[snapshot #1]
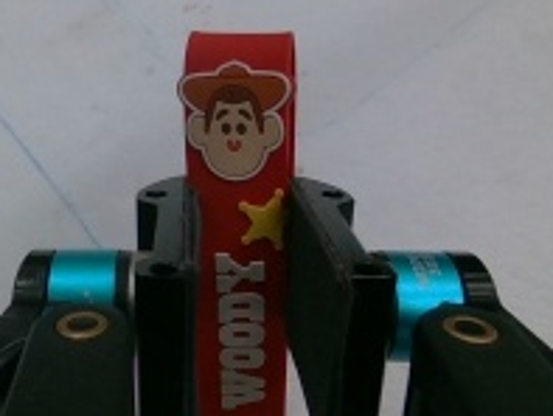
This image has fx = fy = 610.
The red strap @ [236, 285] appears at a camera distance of 10.0 cm.
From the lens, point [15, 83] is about 19.1 cm away.
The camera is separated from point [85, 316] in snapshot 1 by 7.1 cm.
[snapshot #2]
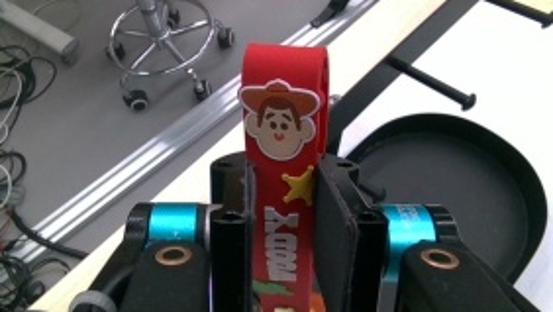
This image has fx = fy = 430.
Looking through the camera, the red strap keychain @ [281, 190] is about 10.8 cm away.
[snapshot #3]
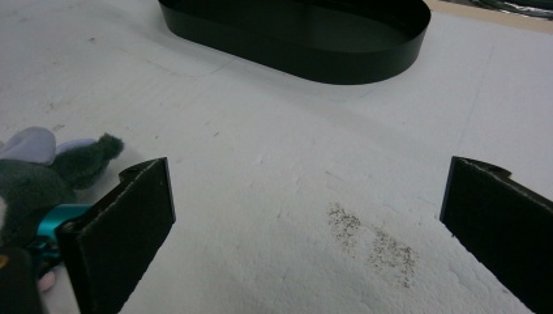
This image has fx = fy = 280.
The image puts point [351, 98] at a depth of 22.5 cm.
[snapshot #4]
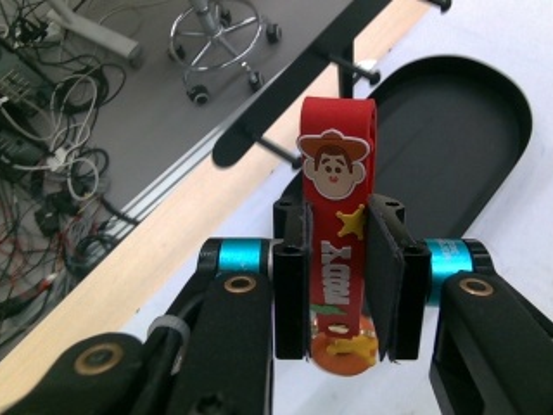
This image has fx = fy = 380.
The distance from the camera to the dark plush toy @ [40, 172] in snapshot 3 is 13.8 cm.
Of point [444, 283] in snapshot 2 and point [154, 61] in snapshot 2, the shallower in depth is point [444, 283] in snapshot 2.
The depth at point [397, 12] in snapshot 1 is 20.8 cm.
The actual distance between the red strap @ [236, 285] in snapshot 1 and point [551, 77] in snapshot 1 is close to 15.0 cm.
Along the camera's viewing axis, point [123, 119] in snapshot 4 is 135.2 cm out.
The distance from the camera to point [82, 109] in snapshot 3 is 23.3 cm.
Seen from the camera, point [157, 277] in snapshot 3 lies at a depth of 14.2 cm.
